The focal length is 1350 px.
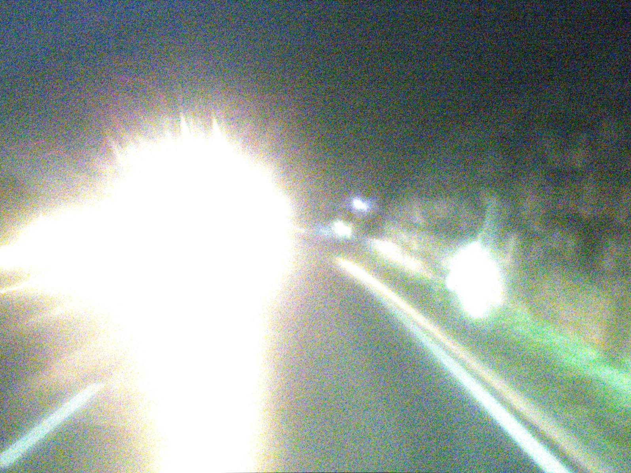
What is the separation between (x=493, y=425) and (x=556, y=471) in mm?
1725

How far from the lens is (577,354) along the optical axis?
12754 mm

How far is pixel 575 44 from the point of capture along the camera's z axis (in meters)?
33.7

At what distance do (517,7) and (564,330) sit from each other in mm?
35685

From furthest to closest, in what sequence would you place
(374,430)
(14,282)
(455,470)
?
1. (14,282)
2. (374,430)
3. (455,470)

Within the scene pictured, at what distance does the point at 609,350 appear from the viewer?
1247cm

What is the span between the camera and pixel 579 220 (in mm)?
14864

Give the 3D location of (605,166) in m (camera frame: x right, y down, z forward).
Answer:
(2.99, -0.71, 13.90)

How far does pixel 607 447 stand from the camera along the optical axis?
8419 mm

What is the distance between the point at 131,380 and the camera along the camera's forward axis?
1239 centimetres

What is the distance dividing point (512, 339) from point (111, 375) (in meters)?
4.67

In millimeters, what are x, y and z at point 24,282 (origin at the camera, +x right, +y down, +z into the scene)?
(-6337, 983, 29472)

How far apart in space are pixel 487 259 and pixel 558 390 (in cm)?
684

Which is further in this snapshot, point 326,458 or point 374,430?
point 374,430

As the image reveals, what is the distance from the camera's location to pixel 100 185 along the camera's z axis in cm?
5015

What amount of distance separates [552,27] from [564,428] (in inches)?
1019

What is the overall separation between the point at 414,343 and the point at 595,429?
7.92 metres

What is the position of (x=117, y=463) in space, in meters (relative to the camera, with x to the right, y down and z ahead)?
(-1.23, 1.40, 8.39)

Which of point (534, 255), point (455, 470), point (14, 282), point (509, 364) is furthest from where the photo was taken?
point (14, 282)

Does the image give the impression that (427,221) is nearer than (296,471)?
No

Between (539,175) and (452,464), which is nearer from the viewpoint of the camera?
(452,464)

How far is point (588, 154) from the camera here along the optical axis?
15.1m

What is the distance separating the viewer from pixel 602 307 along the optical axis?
13.1 metres
